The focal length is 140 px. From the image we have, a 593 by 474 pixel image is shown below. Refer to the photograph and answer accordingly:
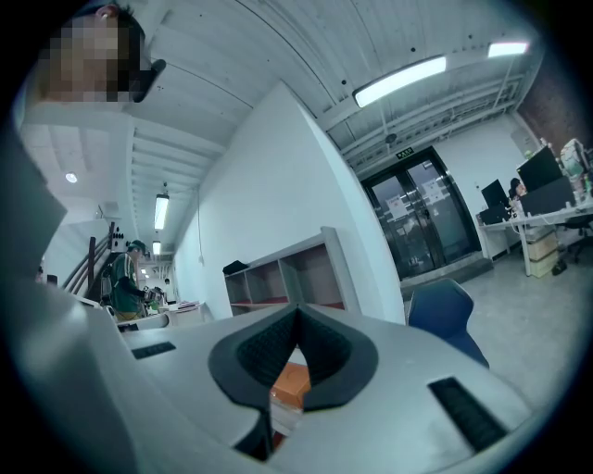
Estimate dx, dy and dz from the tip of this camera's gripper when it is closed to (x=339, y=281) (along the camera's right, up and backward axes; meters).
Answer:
(0.155, -0.125, -0.361)

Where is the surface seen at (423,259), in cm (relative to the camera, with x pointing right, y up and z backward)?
(260.3, -57.6, -226.5)

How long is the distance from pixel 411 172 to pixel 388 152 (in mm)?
831

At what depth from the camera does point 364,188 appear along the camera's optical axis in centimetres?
309.3

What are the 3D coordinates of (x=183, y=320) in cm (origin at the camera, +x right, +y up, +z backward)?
(-132.2, -103.4, -117.9)

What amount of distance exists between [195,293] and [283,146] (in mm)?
2647

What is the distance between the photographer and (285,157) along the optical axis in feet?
2.737

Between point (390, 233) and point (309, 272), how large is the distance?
2825mm

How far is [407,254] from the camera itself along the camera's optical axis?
2481 millimetres

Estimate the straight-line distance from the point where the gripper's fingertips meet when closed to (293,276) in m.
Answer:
0.583

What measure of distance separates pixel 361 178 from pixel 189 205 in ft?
12.647

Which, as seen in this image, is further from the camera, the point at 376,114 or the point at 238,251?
the point at 376,114

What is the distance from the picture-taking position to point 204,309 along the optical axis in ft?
5.284

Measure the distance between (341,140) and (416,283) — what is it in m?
3.112

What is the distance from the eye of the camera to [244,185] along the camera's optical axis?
3.629ft

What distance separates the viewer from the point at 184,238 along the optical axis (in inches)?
100.26

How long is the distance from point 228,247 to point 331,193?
3.443ft

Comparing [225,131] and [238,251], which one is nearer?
[238,251]

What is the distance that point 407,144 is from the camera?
6.779 ft

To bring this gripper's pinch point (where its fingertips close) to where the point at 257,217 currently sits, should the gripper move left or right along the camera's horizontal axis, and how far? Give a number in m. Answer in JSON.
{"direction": "left", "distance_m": 0.284}

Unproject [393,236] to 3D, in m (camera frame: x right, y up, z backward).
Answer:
(2.078, -0.102, -2.684)

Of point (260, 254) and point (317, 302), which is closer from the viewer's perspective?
point (317, 302)

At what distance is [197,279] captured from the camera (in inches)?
73.67

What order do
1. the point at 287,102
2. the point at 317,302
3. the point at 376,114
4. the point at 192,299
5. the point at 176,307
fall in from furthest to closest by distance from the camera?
the point at 192,299, the point at 376,114, the point at 176,307, the point at 287,102, the point at 317,302

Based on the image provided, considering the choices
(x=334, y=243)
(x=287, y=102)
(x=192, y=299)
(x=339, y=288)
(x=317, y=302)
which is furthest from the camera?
(x=192, y=299)

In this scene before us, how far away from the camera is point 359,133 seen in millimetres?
1906

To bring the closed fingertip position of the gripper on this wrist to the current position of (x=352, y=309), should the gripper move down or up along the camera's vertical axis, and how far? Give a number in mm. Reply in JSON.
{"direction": "down", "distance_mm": 237}
